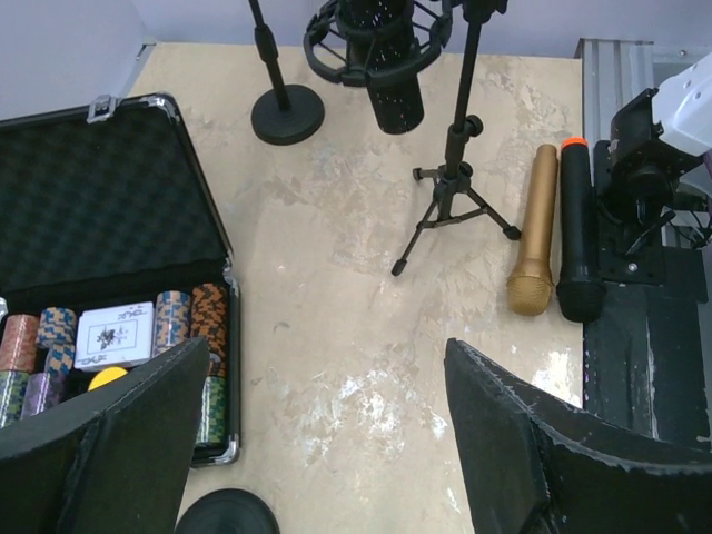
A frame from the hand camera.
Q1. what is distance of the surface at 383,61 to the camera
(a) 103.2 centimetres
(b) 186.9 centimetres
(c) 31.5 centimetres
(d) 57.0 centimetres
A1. (c)

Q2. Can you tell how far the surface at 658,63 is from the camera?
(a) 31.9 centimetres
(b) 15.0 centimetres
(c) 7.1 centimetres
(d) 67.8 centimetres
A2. (d)

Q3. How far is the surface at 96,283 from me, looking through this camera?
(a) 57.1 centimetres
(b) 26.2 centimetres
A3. (a)

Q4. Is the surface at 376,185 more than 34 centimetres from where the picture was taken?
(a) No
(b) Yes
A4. (b)

